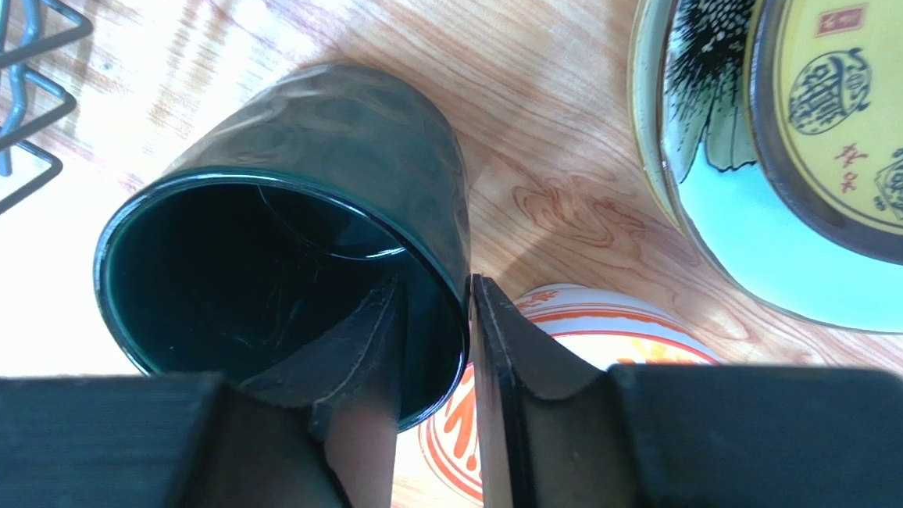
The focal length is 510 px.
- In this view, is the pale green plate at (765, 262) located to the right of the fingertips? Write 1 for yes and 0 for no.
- 1
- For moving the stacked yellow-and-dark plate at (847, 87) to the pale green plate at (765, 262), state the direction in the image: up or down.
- down
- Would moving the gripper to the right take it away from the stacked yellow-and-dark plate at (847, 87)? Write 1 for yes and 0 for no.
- 0
